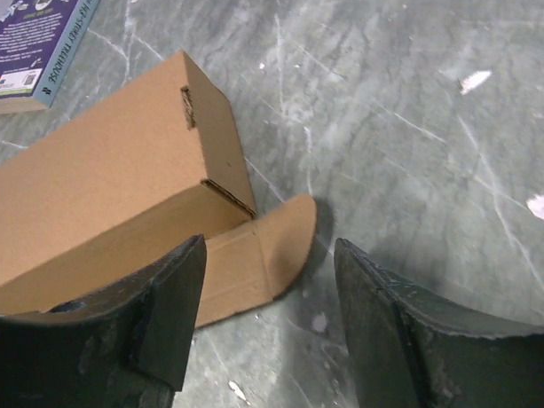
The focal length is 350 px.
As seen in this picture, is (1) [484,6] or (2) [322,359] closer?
(2) [322,359]

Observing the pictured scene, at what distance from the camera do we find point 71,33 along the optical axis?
1.159 ft

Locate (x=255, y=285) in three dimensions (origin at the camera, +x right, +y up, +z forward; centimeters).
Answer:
(-0.9, -4.1, 17.7)

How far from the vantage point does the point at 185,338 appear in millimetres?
117

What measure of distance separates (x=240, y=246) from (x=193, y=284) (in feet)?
0.219

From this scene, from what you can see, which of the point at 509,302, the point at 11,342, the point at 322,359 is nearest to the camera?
the point at 11,342

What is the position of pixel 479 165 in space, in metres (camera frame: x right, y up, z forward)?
(0.096, 0.018, 0.158)

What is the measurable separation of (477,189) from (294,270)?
9.2cm

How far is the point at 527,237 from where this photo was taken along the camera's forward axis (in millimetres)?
141

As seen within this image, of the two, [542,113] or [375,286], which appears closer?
[375,286]

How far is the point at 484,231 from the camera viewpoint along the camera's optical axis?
0.485 ft

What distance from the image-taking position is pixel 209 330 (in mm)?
184

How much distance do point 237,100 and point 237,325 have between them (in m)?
0.145

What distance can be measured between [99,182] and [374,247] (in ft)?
0.472

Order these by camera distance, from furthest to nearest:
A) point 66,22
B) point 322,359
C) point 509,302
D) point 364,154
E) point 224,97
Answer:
1. point 66,22
2. point 224,97
3. point 364,154
4. point 322,359
5. point 509,302

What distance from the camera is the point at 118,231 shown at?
0.170 meters

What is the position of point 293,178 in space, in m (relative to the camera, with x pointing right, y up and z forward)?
(0.012, 0.014, 0.196)

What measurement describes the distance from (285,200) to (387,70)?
9.4 centimetres

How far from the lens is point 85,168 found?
0.629 ft

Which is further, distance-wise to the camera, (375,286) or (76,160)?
(76,160)

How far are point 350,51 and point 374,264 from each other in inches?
6.01

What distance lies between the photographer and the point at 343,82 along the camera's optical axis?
0.677 ft

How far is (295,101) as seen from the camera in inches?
8.50
